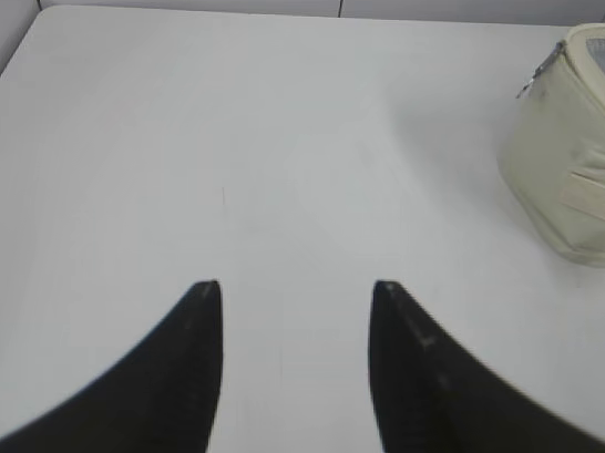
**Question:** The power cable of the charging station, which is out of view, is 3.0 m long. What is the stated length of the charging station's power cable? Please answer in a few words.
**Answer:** It is 3.0 m.

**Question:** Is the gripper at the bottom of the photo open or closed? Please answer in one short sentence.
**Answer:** The gripper is open.

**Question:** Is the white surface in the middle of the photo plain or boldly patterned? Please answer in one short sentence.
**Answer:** The white surface is plain, with no bold pattern.

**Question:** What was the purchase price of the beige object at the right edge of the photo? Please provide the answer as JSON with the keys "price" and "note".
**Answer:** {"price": null, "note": "The price cannot be determined from the photo."}

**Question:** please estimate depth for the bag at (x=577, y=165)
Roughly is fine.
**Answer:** Roughly 344 mm from the viewpoint.

